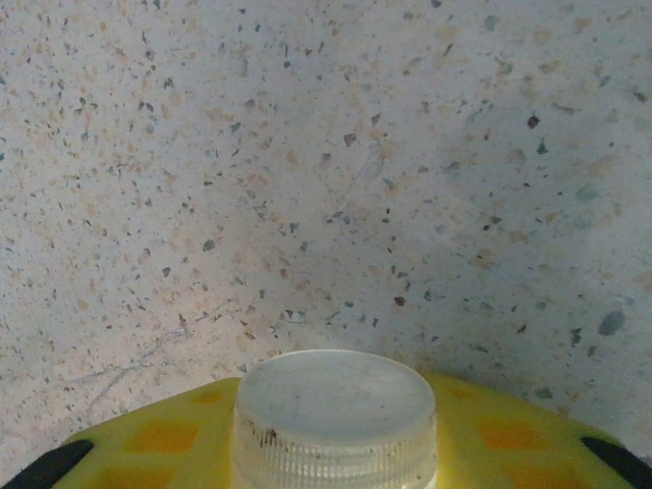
Question: Find the real distance, not the image one, between point <574, 152> and point <431, 121>. Answer in cm.
Answer: Estimated: 2.7 cm.

Question: Please estimate how far point <23, 256> lies from point <63, 194>. Answer in cm.
Answer: About 3.6 cm.

Question: Depth reading at point <368, 76>? Answer in cm.
Answer: I'd say 8.5 cm.

Question: What's the additional depth of point <63, 194> compared with point <574, 152>? Answer in cm.
Answer: Approximately 5.7 cm.

Question: Is the gap between the camera and point <532, 374> smaller than 20 cm?
Answer: Yep

